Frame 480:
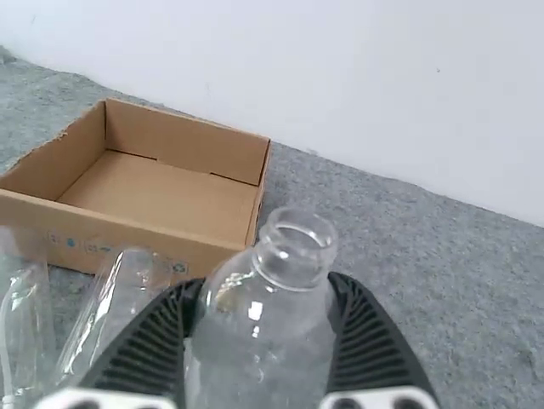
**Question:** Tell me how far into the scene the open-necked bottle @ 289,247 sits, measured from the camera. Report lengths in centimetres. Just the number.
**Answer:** 10.9

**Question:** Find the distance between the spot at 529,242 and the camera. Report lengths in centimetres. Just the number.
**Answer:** 48.5

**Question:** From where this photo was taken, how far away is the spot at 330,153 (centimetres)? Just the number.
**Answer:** 53.5

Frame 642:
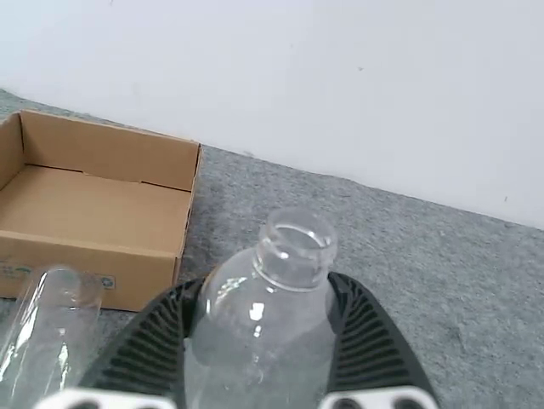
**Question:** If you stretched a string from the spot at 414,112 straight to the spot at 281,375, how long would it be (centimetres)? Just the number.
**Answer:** 45.6

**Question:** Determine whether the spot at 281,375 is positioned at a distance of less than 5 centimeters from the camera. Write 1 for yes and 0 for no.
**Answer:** 0

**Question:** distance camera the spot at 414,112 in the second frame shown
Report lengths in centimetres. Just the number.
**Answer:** 49.8

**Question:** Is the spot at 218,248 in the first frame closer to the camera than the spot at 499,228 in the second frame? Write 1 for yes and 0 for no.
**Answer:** 1

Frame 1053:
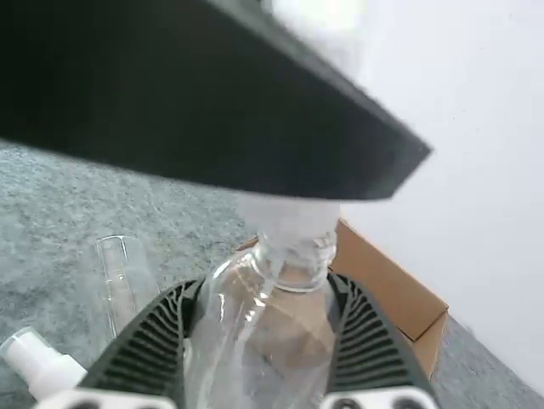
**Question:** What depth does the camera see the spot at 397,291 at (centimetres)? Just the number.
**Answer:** 39.8

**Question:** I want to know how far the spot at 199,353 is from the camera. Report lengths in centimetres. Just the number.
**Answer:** 10.8

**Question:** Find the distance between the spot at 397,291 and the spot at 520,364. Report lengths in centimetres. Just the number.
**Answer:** 21.3

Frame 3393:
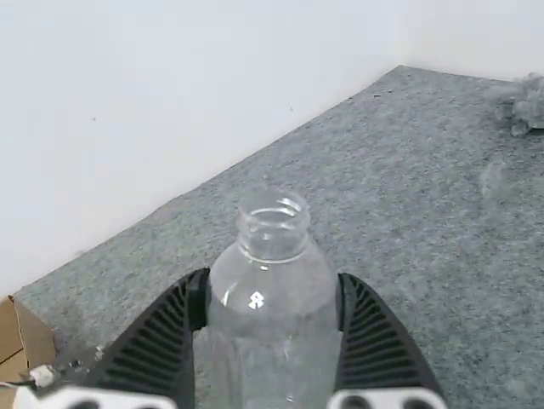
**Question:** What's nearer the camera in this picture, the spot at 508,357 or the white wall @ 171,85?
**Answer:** spot at 508,357

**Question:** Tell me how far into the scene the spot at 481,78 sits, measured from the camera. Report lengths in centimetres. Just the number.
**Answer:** 49.0

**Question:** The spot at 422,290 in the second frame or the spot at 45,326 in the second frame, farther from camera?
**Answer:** spot at 422,290 in the second frame

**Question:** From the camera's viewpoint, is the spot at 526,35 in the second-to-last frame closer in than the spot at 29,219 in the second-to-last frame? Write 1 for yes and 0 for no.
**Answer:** 0

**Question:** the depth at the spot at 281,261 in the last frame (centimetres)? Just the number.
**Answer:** 11.4

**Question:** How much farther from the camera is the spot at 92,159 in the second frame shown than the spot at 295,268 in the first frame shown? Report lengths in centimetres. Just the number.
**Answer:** 28.5

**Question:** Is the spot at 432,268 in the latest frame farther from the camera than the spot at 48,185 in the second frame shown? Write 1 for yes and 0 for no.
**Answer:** 0

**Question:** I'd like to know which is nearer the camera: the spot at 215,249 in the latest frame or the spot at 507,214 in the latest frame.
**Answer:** spot at 507,214 in the latest frame

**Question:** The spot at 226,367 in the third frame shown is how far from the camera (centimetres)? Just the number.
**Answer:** 10.8

